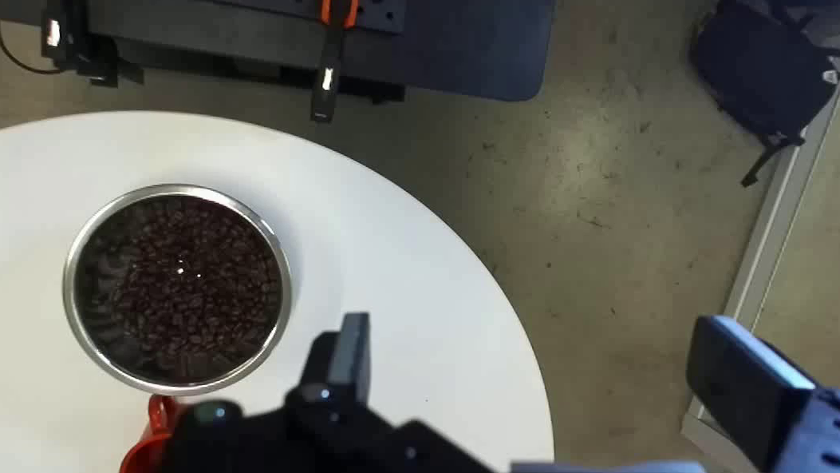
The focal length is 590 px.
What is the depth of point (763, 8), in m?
1.491
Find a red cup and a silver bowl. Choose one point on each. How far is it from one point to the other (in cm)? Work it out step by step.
Red cup: pixel (142, 460), depth ≈ 58.2 cm
Silver bowl: pixel (159, 190), depth ≈ 53.2 cm
Difference across the image ≈ 26.5 cm
Depth difference = 58.2 - 53.2 = 5.0 cm
Straight-line distance = √(difference across the image² + depth difference²) = √(26.5² + 5.0²) = 27.0 cm
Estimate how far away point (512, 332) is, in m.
0.718
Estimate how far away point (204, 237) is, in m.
0.582
